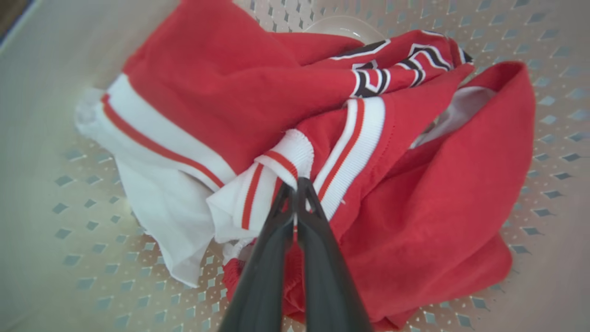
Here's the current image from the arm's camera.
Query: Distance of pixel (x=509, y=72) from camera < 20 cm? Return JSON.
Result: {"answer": true}
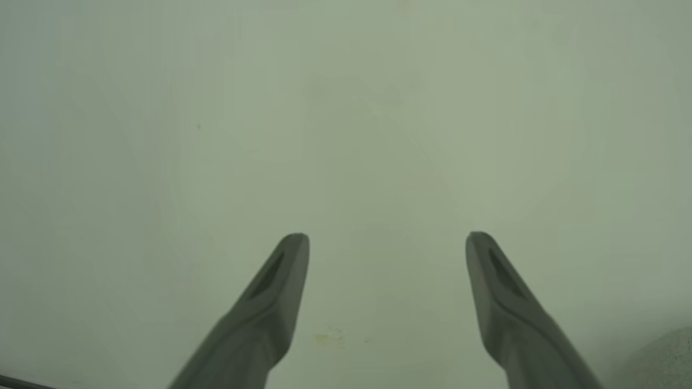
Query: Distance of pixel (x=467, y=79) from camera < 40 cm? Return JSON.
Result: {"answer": true}
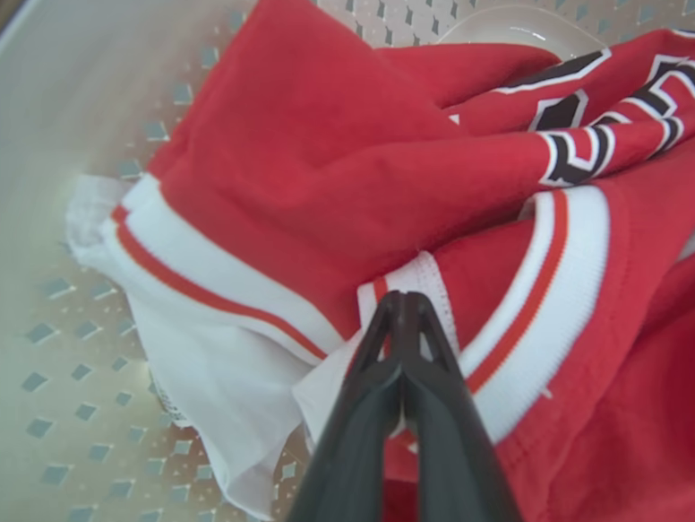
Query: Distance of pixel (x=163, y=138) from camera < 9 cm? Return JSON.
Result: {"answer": false}
